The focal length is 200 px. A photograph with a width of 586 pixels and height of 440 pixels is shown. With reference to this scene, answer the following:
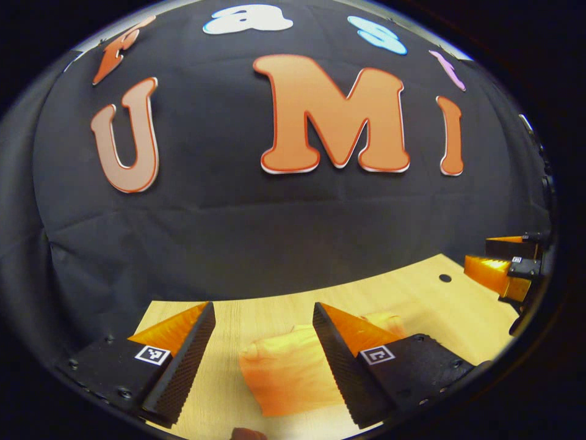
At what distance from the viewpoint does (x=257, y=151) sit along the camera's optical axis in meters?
0.38

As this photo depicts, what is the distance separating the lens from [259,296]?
530mm

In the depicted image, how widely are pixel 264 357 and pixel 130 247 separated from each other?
1.502ft

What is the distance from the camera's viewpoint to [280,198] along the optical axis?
427 millimetres

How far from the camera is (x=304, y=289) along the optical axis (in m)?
0.55

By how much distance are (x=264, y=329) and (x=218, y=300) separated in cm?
18.5

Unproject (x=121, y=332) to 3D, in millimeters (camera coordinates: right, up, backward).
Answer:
(-616, -486, -392)

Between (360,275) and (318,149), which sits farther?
(360,275)

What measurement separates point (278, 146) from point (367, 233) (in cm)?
33.9

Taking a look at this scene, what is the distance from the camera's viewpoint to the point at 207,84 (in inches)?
11.48

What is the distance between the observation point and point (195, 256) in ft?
1.43

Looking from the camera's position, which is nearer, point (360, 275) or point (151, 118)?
point (151, 118)

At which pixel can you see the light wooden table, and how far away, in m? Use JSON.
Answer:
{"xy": [411, 293], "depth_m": 0.479}

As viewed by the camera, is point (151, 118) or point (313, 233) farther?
point (313, 233)

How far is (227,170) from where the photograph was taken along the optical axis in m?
0.38

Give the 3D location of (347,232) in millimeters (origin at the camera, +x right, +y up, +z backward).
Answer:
(142, -36, -489)

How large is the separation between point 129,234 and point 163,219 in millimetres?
125

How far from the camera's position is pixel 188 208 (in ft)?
1.27

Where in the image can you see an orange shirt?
[289,373]
